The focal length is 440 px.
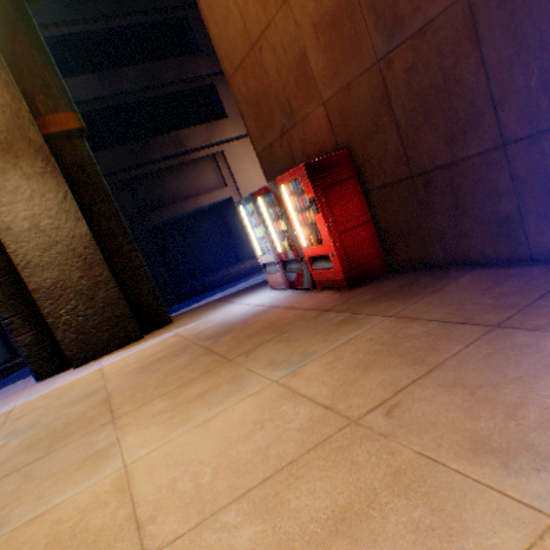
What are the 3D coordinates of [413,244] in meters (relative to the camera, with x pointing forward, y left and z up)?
(6.49, -2.09, 0.44)

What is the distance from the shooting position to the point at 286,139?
8669 mm

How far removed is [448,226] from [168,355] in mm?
4862

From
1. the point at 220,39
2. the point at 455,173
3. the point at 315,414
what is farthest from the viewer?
the point at 220,39

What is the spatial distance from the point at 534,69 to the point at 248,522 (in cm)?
450

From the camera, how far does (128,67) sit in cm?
2163

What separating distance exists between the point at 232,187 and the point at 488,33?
1948 cm

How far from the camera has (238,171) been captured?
23.2 metres

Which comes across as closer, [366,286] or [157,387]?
[157,387]

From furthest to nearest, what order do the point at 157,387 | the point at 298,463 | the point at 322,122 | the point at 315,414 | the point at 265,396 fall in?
the point at 322,122 > the point at 157,387 > the point at 265,396 > the point at 315,414 > the point at 298,463

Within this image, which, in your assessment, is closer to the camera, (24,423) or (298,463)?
(298,463)

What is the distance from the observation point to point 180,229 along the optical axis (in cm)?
2540

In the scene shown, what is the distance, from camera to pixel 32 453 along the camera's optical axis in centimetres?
522

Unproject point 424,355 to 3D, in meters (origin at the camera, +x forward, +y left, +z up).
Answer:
(3.52, -1.25, -0.68)

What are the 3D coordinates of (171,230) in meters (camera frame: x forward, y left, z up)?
(25.21, 5.40, 2.23)

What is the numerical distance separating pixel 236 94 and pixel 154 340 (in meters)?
5.38

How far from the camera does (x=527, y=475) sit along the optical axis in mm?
1822

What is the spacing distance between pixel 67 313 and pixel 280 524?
8691mm

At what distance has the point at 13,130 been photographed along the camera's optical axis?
9642mm

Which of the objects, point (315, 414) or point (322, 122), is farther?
point (322, 122)

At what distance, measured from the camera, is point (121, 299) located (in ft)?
33.4

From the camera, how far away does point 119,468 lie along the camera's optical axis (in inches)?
150

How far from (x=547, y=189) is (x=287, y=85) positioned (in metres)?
4.98
